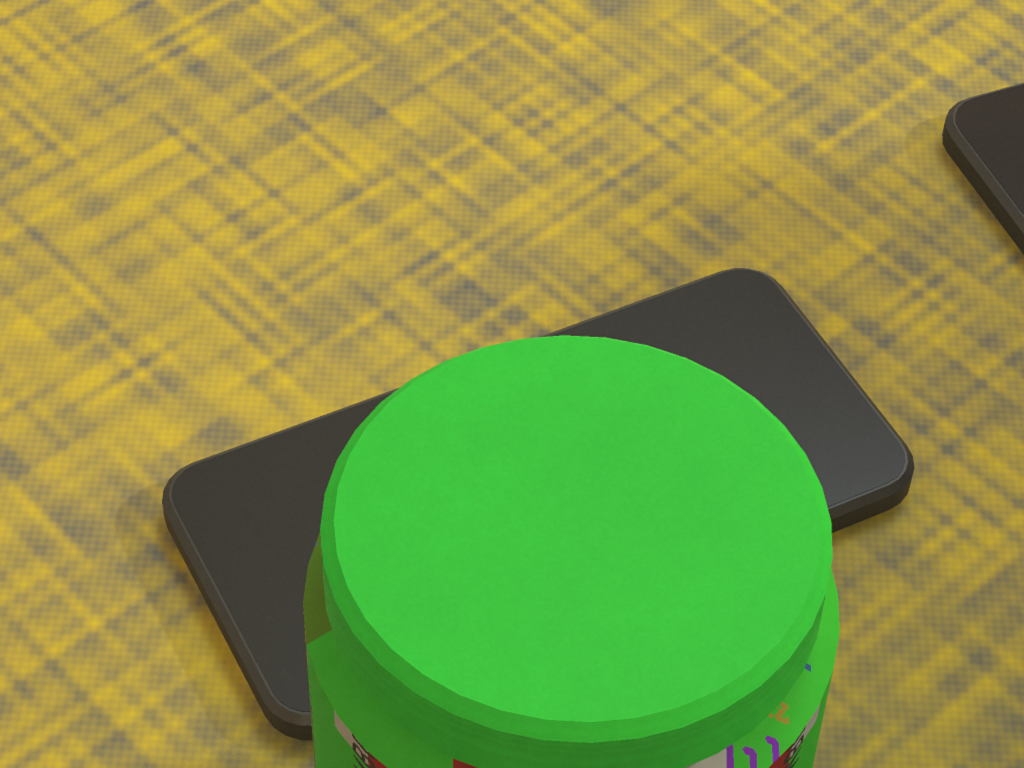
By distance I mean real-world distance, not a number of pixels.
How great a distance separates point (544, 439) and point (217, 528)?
137 mm

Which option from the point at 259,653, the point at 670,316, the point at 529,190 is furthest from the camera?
the point at 529,190

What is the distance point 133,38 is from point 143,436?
12.5 centimetres

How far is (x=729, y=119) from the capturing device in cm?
57.6

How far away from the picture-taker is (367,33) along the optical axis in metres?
0.593

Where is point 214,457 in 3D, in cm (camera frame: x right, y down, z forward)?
(-6.0, 1.5, 49.5)

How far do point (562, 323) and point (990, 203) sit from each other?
103 mm

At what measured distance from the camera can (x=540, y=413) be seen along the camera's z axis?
0.367 m

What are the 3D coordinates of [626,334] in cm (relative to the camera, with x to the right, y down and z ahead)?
(2.4, -1.0, 52.0)

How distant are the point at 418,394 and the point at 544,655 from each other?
51mm

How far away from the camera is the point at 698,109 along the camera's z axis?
578 millimetres

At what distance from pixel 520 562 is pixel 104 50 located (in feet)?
0.915

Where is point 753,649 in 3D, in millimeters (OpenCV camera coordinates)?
(33, 37, 340)

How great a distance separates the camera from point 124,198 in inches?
21.84

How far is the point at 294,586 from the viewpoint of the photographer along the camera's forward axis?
1.558 ft

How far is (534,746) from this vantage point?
33.3 cm

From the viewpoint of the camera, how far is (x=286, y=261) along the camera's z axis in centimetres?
54.3

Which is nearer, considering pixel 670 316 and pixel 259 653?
pixel 259 653

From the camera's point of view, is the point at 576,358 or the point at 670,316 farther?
the point at 670,316

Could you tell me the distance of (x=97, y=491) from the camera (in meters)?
0.500

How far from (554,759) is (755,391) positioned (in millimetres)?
187

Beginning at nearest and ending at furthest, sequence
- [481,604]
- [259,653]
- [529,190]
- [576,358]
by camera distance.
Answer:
[481,604] → [576,358] → [259,653] → [529,190]

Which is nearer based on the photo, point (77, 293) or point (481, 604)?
point (481, 604)
